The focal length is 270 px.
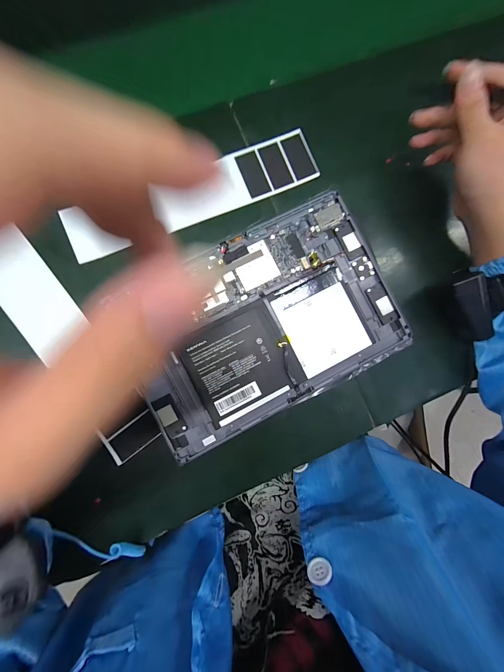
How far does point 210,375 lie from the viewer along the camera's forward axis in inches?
9.82

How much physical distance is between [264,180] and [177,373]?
224 mm

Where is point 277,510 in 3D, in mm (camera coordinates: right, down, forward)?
(30, 209, 321)

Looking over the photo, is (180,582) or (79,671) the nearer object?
(79,671)

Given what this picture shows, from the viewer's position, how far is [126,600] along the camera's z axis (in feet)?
0.685

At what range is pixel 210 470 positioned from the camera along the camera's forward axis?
28.7cm

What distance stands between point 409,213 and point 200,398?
0.312 meters

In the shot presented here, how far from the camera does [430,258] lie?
29.6 centimetres

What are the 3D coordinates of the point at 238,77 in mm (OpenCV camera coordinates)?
(-18, -339, 351)

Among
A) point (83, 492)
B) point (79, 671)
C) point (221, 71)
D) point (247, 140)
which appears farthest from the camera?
point (221, 71)

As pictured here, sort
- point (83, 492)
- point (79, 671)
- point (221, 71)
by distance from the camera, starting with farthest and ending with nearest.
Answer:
point (221, 71)
point (83, 492)
point (79, 671)

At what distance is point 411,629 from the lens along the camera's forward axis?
0.536 feet

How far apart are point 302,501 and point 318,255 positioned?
266 mm

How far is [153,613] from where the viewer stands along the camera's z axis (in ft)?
0.651

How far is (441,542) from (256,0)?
57.0 cm

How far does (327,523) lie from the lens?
250 millimetres

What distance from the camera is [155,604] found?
0.673 ft

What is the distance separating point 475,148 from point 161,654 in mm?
460

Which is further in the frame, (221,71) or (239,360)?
(221,71)

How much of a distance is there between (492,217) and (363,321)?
147mm

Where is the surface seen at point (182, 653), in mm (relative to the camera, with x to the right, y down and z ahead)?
(-47, 213, 179)

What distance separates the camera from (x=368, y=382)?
289mm

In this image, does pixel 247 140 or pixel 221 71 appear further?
pixel 221 71
